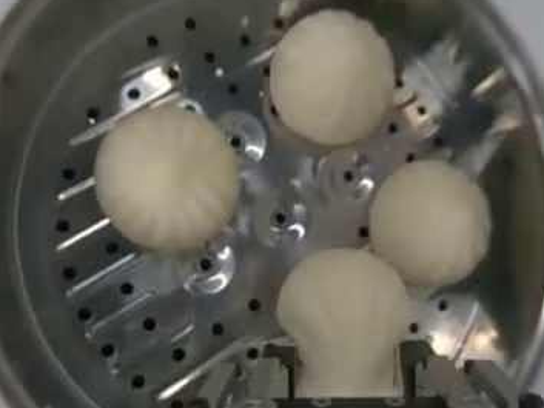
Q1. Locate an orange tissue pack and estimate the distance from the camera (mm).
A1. not in this picture

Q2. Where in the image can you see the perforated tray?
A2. (136, 311)

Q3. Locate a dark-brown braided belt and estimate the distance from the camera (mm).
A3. not in view

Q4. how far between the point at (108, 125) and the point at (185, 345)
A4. roughly 128 mm

